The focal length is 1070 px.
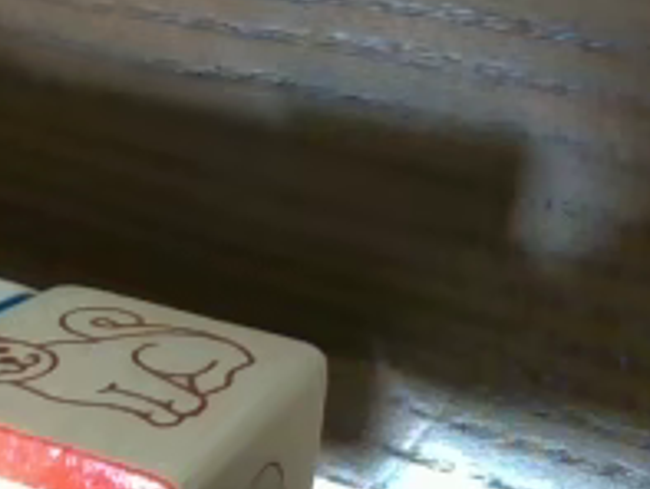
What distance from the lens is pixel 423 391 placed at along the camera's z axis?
0.12 meters

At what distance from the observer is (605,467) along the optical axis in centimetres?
11.0

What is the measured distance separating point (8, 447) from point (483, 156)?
0.175 feet

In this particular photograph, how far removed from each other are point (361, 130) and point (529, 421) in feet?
0.11

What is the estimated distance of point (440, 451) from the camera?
11.6cm

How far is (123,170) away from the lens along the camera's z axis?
0.12 m

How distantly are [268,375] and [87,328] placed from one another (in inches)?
0.73

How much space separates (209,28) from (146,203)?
2.1 centimetres

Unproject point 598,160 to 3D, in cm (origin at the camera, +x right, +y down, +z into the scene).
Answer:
(2.6, -0.8, 10.4)

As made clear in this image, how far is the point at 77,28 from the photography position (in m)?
0.12

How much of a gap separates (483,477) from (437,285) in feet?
0.07

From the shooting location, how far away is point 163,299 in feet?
0.41

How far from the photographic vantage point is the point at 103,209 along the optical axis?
124mm

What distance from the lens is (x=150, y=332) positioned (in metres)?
0.10

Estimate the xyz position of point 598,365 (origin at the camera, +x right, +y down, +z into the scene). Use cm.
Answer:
(2.7, 1.2, 10.8)

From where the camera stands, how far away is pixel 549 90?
104 mm

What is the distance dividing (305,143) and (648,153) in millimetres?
35

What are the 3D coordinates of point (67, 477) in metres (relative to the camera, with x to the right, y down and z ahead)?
(-0.020, 0.018, 0.081)
